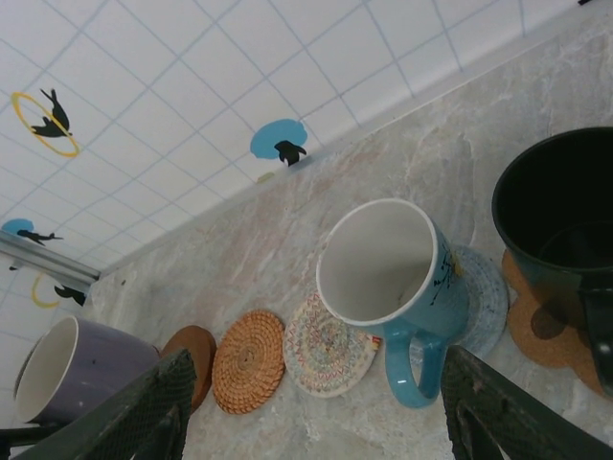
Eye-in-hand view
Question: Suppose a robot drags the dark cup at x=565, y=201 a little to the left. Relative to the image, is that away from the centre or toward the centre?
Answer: toward the centre

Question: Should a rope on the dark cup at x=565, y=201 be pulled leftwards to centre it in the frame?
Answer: yes

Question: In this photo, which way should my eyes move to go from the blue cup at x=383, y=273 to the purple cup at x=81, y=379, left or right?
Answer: left

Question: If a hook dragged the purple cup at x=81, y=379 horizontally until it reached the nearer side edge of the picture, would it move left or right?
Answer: left

